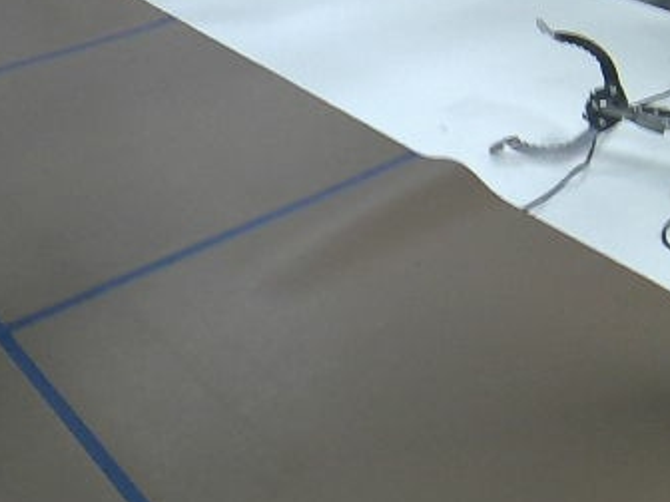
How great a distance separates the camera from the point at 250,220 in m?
0.743

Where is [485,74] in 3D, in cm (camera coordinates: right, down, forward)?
(18.9, -22.3, 122.4)

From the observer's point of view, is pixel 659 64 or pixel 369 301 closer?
pixel 369 301

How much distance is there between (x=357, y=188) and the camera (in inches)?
30.93

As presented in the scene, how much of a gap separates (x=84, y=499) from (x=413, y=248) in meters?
0.326

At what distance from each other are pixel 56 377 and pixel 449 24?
0.929 meters

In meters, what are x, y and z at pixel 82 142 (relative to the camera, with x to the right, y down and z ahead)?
(-0.232, -0.100, 0.844)

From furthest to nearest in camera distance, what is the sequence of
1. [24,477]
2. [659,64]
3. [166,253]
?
[659,64]
[166,253]
[24,477]

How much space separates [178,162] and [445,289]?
28.1 cm

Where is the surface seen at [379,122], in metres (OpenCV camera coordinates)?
(0.051, -0.150, 1.113)

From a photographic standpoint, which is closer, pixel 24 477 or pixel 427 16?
pixel 24 477

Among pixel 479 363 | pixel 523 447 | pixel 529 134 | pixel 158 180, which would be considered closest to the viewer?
pixel 523 447

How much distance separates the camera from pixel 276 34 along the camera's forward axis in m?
1.320

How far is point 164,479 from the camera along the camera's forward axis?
0.517 metres

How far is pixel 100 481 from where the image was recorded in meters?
0.513

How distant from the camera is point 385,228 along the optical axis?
738mm

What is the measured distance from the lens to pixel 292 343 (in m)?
0.619

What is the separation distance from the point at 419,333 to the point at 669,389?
6.25 inches

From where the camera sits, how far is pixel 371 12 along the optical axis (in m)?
1.391

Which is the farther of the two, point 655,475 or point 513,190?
point 513,190

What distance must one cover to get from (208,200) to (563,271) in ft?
0.941

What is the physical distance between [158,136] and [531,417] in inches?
17.86

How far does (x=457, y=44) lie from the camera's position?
129.9 cm
